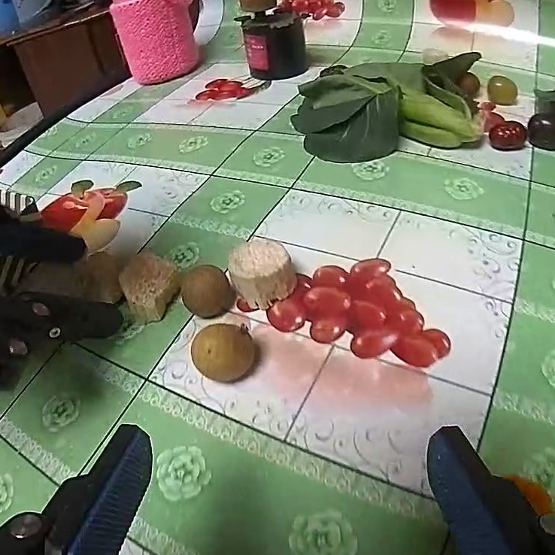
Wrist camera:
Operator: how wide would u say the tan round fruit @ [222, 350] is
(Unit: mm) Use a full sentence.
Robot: The tan round fruit @ [222, 350] has a width of 26 millimeters.
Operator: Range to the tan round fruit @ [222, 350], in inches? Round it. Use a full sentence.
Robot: The distance from the camera to the tan round fruit @ [222, 350] is 7 inches.
